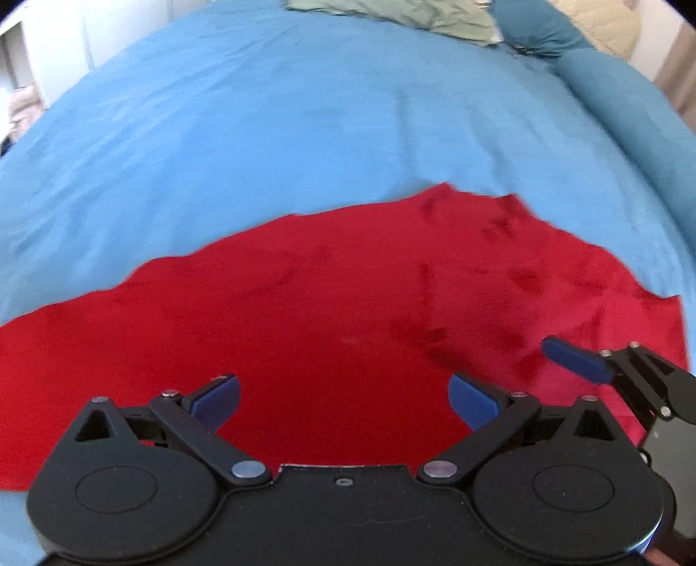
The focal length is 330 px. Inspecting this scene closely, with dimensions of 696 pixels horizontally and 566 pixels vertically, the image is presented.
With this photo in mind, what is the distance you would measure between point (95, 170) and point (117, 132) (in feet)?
0.220

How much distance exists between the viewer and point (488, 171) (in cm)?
30.9

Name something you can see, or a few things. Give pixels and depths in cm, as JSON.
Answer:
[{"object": "blue bedspread", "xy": [261, 122], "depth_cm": 29.1}]

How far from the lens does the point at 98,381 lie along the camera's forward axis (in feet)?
0.481

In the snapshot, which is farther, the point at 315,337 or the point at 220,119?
the point at 220,119

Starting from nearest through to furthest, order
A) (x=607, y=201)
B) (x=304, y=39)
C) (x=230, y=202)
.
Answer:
(x=230, y=202)
(x=607, y=201)
(x=304, y=39)

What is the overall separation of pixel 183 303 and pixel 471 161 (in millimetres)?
309

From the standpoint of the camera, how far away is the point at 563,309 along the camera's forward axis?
22.7cm

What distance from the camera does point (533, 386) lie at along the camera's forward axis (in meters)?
0.189

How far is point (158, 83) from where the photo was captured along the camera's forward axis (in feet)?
1.032

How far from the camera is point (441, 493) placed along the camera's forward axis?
52mm

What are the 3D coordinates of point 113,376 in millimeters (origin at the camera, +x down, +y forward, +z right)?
(48, 151, -144)

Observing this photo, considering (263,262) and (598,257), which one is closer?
(263,262)

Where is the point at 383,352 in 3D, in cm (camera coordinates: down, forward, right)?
(3.3, 18.7, 1.8)

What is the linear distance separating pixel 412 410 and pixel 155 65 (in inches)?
22.83

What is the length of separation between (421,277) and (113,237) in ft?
0.775

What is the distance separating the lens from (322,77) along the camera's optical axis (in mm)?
367

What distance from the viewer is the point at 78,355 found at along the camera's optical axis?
150mm
